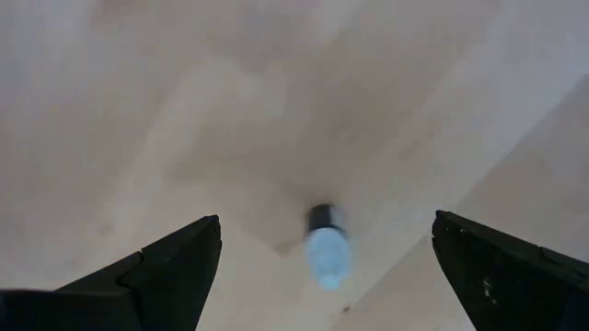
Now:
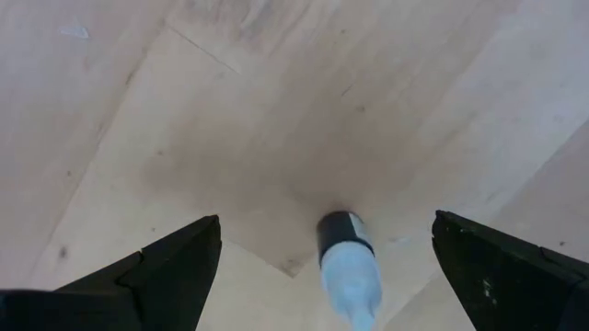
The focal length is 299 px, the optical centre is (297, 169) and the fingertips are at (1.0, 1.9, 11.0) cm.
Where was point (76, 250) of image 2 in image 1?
[117, 229]
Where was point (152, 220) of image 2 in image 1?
[176, 206]
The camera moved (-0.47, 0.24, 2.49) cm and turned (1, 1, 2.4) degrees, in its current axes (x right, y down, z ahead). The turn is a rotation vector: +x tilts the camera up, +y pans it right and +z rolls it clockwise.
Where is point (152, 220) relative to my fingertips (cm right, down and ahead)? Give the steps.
Match in image 1: (176, 206)
Lens distortion: small, but there's too little parallax to triangulate reliably
Depth by eye ≈ 10.3 cm
Right of the camera = (x - centre x) * depth / focal length = (152 - 297) * 10.3 / 299 = -5.0 cm
Down from the camera = (y - centre y) * depth / focal length = (220 - 169) * 10.3 / 299 = 1.8 cm
Offset = (right, down, depth) - fingertips = (-5.0, 1.8, 10.3) - (1.0, 1.9, 11.0) = (-6.0, -0.1, -0.7) cm
Between the fingers? no
